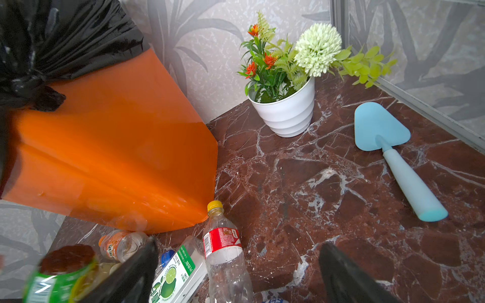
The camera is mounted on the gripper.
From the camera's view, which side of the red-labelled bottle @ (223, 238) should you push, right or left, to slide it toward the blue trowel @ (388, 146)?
left

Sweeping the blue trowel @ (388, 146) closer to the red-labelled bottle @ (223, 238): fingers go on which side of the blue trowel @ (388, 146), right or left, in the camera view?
right

